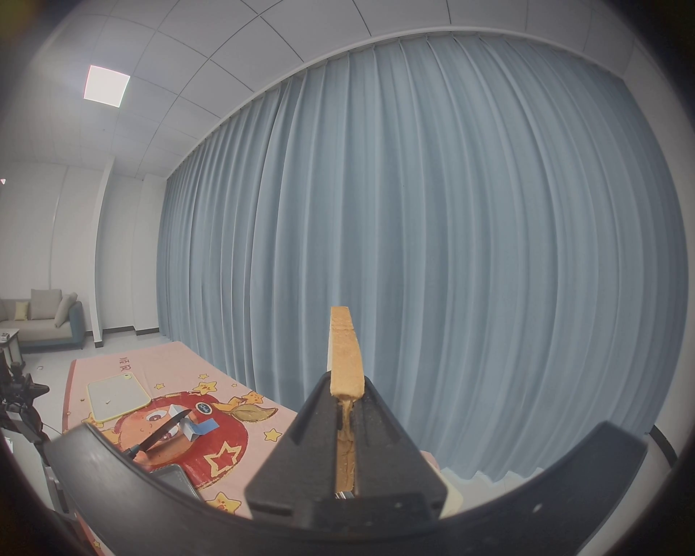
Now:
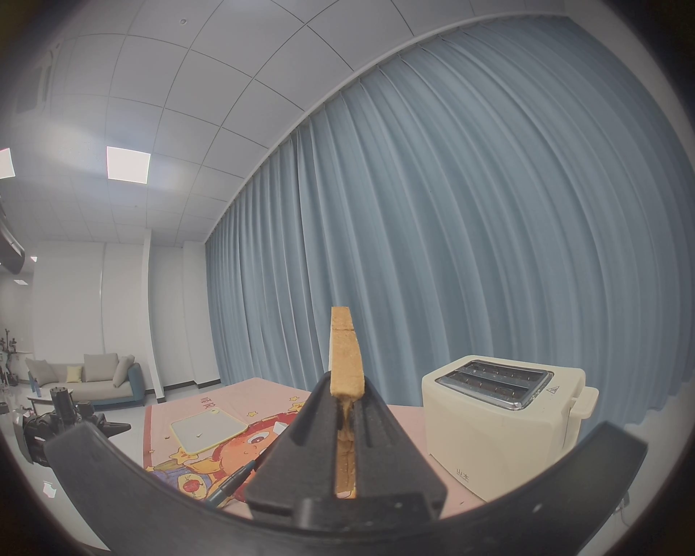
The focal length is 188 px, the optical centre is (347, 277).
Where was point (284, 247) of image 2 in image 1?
[238, 204]
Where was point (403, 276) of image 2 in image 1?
[347, 269]
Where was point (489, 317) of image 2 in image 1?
[422, 336]
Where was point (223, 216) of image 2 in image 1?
[191, 154]
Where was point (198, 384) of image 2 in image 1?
[136, 331]
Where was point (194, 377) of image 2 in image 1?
[134, 323]
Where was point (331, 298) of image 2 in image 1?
[270, 271]
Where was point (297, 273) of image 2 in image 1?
[244, 236]
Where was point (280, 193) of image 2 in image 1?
[250, 144]
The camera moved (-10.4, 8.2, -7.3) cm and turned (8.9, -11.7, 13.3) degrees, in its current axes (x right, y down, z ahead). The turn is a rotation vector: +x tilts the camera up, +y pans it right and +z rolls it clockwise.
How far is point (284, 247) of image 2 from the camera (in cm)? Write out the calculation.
Same point in image 1: (238, 204)
Lens distortion: too large to triangulate
Estimated depth: about 152.1 cm
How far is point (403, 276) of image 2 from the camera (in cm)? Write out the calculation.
Same point in image 1: (347, 269)
Lens distortion: small
Without the rotation = (347, 269) rotated by (-8.9, 11.7, -13.3) degrees = (387, 294)
Disparity in y = 294 - 276 = 18 px
Pixels from centre = 294 - 277 = 17 px
Depth = (focal length * move down - pixels from centre * move ahead) / disparity = (188 * 8.2 - 17 * (-7.3)) / 18 = (1541.6 - (-124.1)) / 18 = 1665.7 / 18 = 92.5 cm
